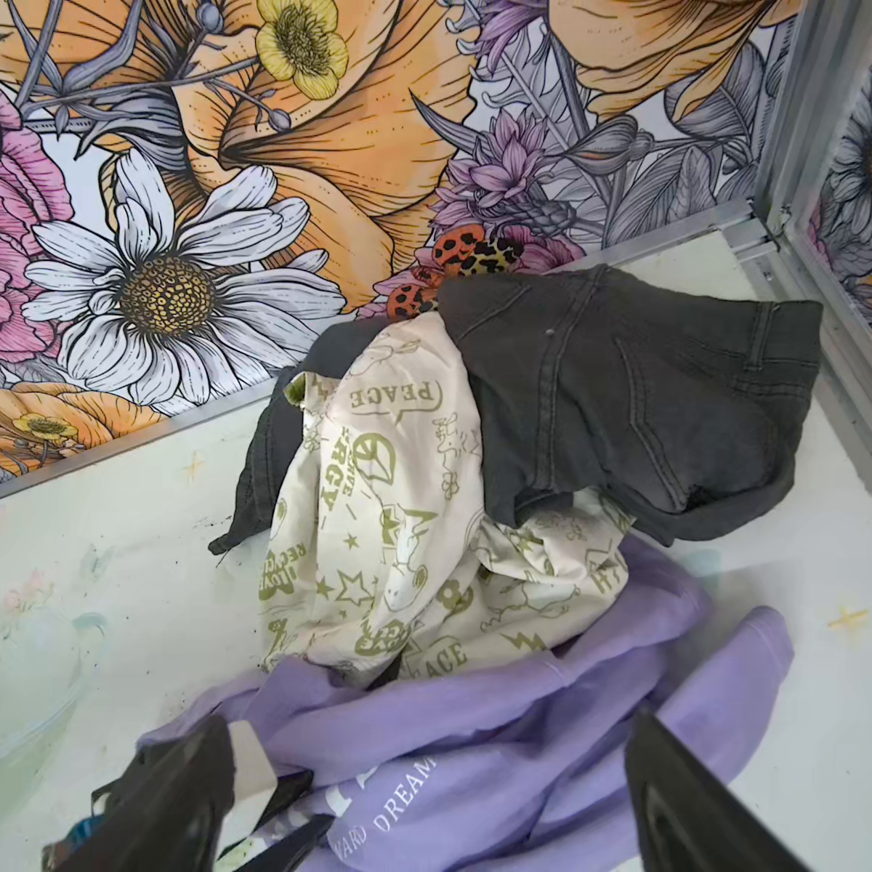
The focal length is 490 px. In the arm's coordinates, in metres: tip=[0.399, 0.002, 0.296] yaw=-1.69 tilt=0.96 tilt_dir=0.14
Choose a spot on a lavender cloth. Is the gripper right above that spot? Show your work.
Lavender cloth: at (487, 755)
Going straight down, the gripper lands at: (547, 720)
Gap right in the image ≈ -0.030 m
Gap up in the image ≈ -0.014 m
Image right, in the arm's axes = (cos(yaw), sin(yaw)) = (cos(-1.69), sin(-1.69)) = (-0.119, -0.993)
Image up, in the arm's axes = (-sin(yaw), cos(yaw)) = (0.993, -0.119)
Move = gap right × image right + gap up × image up = -0.030 × (-0.119, -0.993) + (-0.014) × (0.993, -0.119) = (-0.010, 0.031) m
Goal = tip + move = (0.399, 0.002) + (-0.010, 0.031) = (0.389, 0.033) m
Distance to move = √((-0.010)² + 0.031²) = 0.033 m
Lined up (within 0.02 m)? 0.033 ≥ 0.02, so no
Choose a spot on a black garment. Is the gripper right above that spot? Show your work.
Black garment: at (642, 389)
Going straight down, the gripper lands at: (547, 720)
Gap right in the image ≈ 0.077 m
Gap up in the image ≈ 0.165 m
Image right, in the arm's axes = (cos(yaw), sin(yaw)) = (cos(-1.69), sin(-1.69)) = (-0.119, -0.993)
Image up, in the arm's axes = (-sin(yaw), cos(yaw)) = (0.993, -0.119)
Move = gap right × image right + gap up × image up = 0.077 × (-0.119, -0.993) + 0.165 × (0.993, -0.119) = (0.155, -0.096) m
Goal = tip + move = (0.399, 0.002) + (0.155, -0.096) = (0.554, -0.094) m
Distance to move = √(0.155² + (-0.096)²) = 0.182 m
Lined up (within 0.02 m)? 0.182 ≥ 0.02, so no
